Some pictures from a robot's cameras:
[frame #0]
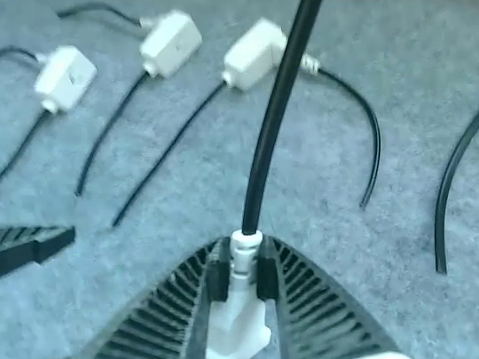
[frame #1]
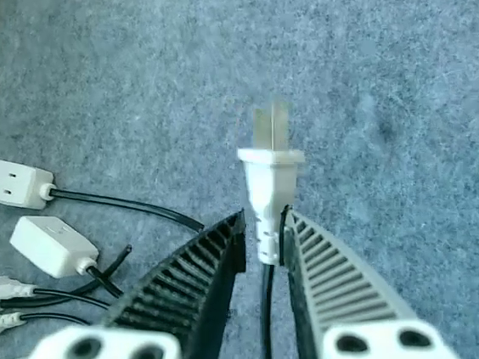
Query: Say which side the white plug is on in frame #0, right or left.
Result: Left.
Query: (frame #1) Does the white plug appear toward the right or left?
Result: Left.
